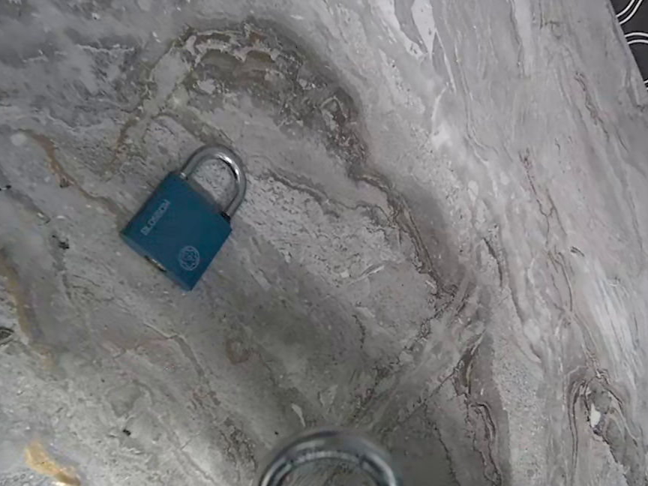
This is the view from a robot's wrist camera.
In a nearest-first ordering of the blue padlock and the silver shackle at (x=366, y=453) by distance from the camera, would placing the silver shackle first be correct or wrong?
Correct.

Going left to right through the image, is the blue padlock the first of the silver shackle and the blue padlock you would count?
Yes.

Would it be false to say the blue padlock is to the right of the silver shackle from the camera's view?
Yes.

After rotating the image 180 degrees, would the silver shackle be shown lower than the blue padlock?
No.

